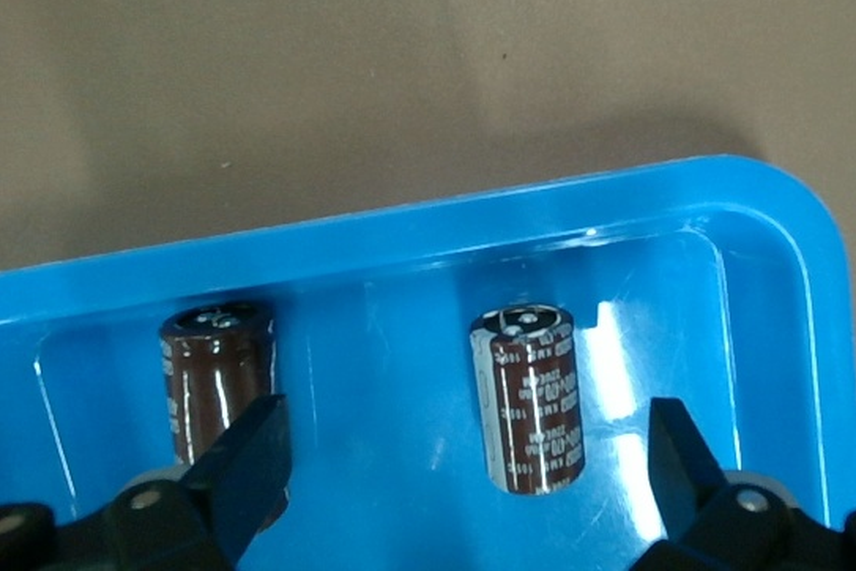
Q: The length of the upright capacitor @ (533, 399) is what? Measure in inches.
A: 2.1 inches
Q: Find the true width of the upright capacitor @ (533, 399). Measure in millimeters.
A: 28 millimeters
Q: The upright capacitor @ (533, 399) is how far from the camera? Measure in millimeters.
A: 164 millimeters
